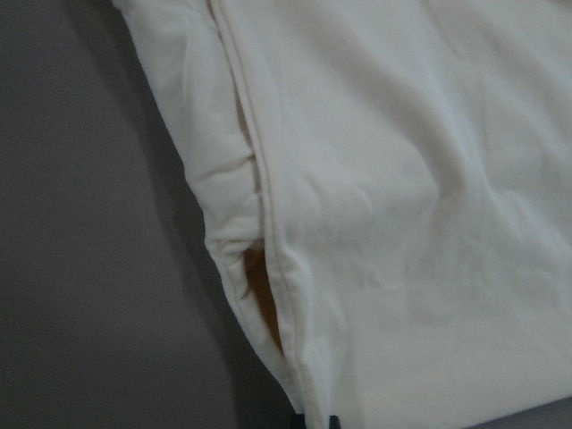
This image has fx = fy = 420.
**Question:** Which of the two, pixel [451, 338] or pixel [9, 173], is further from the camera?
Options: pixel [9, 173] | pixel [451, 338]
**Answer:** pixel [451, 338]

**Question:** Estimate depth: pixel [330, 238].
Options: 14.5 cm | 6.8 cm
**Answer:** 14.5 cm

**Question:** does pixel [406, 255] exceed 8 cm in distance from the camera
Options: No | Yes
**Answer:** Yes

